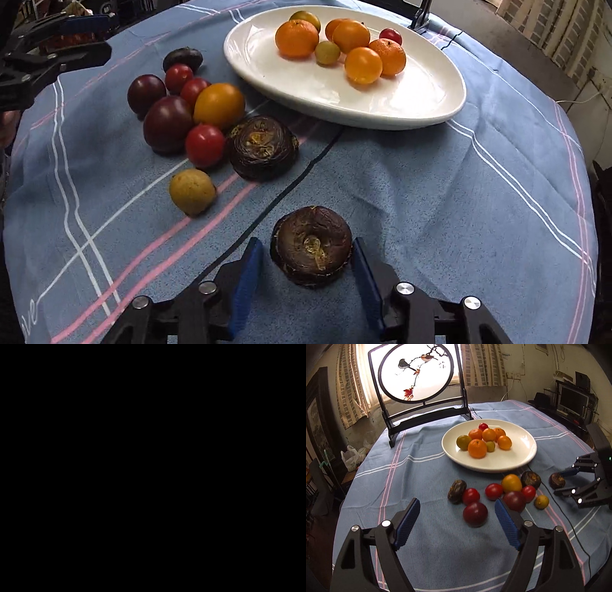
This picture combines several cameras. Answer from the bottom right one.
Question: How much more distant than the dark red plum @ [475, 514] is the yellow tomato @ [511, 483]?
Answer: 3.1 cm

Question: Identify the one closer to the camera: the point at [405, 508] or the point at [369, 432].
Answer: The point at [405, 508]

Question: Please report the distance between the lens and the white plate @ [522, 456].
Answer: 26.0 cm

